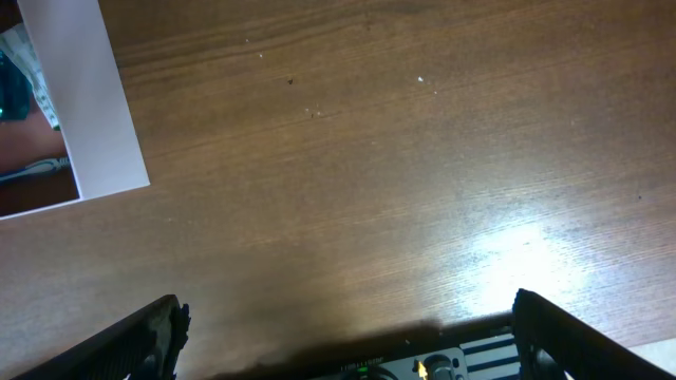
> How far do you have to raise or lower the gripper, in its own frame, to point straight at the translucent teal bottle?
Up 20 mm.
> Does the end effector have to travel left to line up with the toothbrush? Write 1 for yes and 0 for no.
1
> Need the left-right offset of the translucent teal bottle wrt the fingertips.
Left 289 mm.
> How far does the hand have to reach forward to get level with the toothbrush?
Approx. 241 mm.
